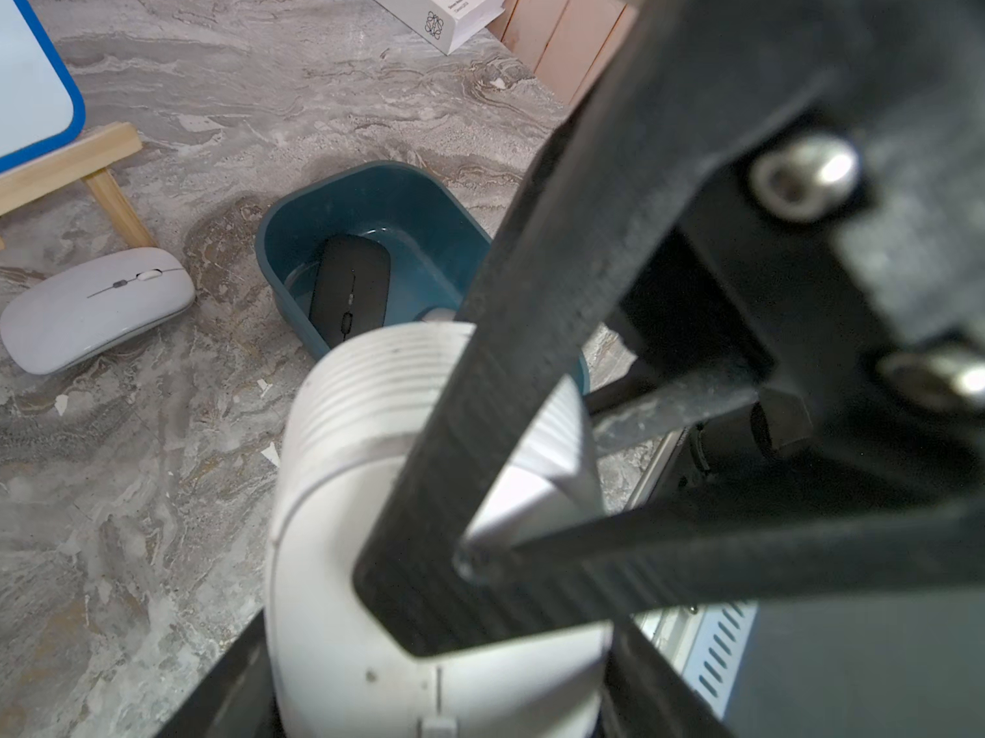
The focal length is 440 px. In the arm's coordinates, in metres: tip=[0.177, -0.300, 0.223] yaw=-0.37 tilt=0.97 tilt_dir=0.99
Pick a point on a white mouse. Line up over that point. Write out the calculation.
White mouse: at (112, 297)
Going straight down, the gripper lands at: (343, 597)
Gap right in the picture ≈ -0.164 m
Gap up in the picture ≈ 0.161 m
Picture right, in the arm's axes = (cos(yaw), sin(yaw)) = (cos(-0.37), sin(-0.37)) = (0.932, -0.362)
Picture up, in the arm's axes = (-sin(yaw), cos(yaw)) = (0.362, 0.932)
Move = gap right × picture right + gap up × picture up = -0.164 × (0.932, -0.362) + 0.161 × (0.362, 0.932) = (-0.095, 0.209) m
Goal = tip + move = (0.177, -0.300) + (-0.095, 0.209) = (0.082, -0.091) m
Length of the move = √((-0.095)² + 0.209²) = 0.230 m
Lined up to begin with (within 0.02 m)? 0.230 ≥ 0.02, so no
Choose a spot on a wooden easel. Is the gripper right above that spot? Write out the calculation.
Wooden easel: at (117, 143)
Going straight down, the gripper lands at: (343, 597)
Gap right in the picture ≈ -0.161 m
Gap up in the picture ≈ 0.223 m
Picture right, in the arm's axes = (cos(yaw), sin(yaw)) = (cos(-0.37), sin(-0.37)) = (0.932, -0.362)
Picture up, in the arm's axes = (-sin(yaw), cos(yaw)) = (0.362, 0.932)
Move = gap right × picture right + gap up × picture up = -0.161 × (0.932, -0.362) + 0.223 × (0.362, 0.932) = (-0.069, 0.266) m
Goal = tip + move = (0.177, -0.300) + (-0.069, 0.266) = (0.108, -0.034) m
Length of the move = √((-0.069)² + 0.266²) = 0.275 m
Lined up (within 0.02 m)? 0.275 ≥ 0.02, so no
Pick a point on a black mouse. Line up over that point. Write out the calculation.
Black mouse: at (355, 265)
Going straight down, the gripper lands at: (343, 597)
Gap right in the picture ≈ -0.014 m, ignoring height (the point only appears right of the landing spot because of the viewpoint)
Gap up in the picture ≈ 0.220 m
Picture right, in the arm's axes = (cos(yaw), sin(yaw)) = (cos(-0.37), sin(-0.37)) = (0.932, -0.362)
Picture up, in the arm's axes = (-sin(yaw), cos(yaw)) = (0.362, 0.932)
Move = gap right × picture right + gap up × picture up = -0.014 × (0.932, -0.362) + 0.220 × (0.362, 0.932) = (0.067, 0.210) m
Goal = tip + move = (0.177, -0.300) + (0.067, 0.210) = (0.244, -0.090) m
Length of the move = √(0.067² + 0.210²) = 0.220 m
Lined up to begin with (within 0.02 m)? 0.220 ≥ 0.02, so no
